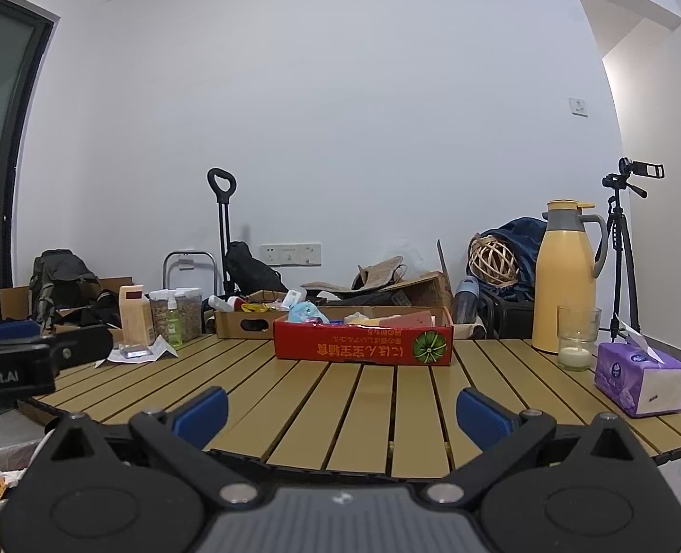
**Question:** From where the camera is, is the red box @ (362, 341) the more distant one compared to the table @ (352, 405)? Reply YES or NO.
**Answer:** YES

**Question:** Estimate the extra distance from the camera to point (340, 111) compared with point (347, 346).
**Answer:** Point (340, 111) is more remote from the camera than point (347, 346) by 2.5ft.

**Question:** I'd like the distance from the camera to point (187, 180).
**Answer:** The camera is separated from point (187, 180) by 4.9ft.

